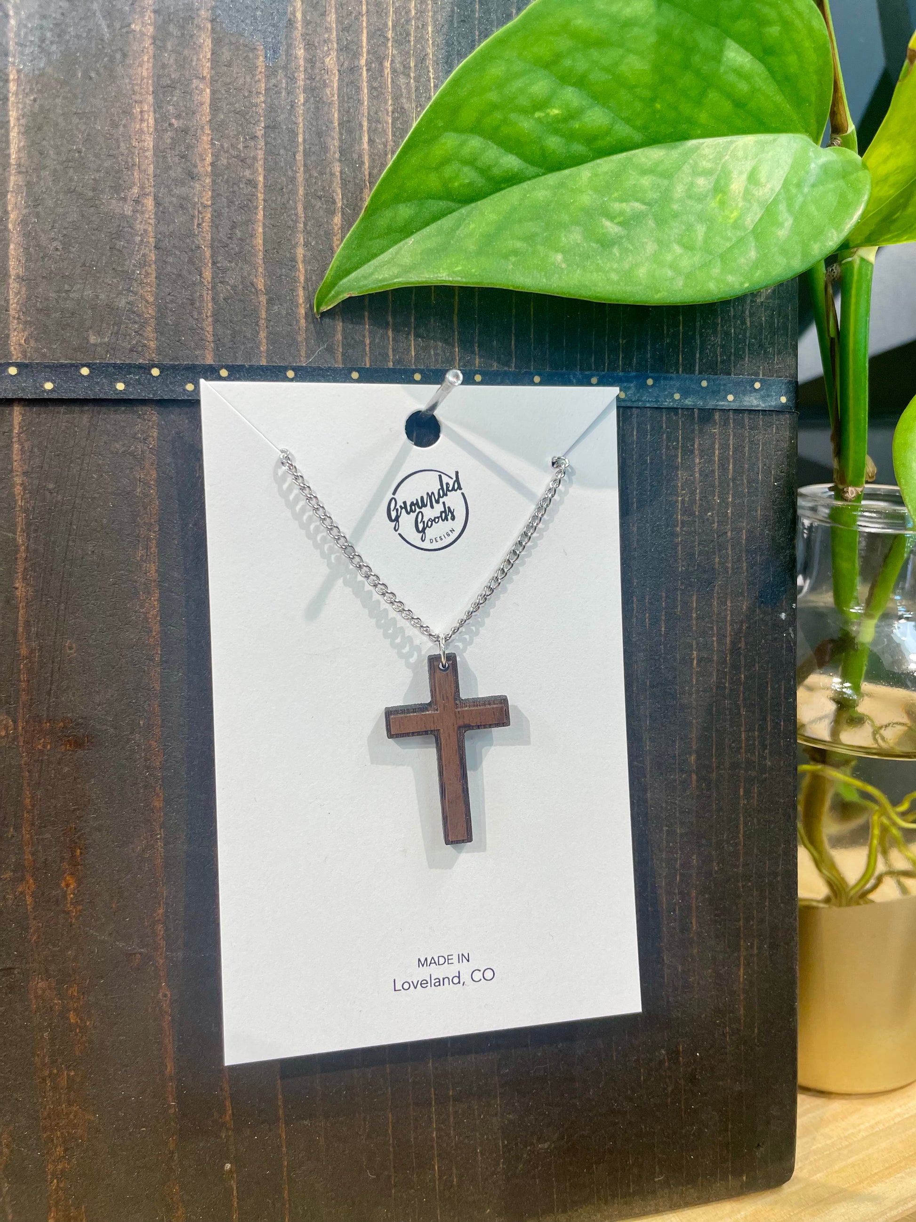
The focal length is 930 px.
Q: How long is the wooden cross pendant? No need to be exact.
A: 4 centimetres, roughly.
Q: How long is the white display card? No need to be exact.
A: 12 centimetres, roughly.
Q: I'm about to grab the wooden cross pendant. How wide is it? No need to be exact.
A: Close to 2 centimetres.
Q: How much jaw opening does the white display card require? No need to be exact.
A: Something like 8 centimetres.
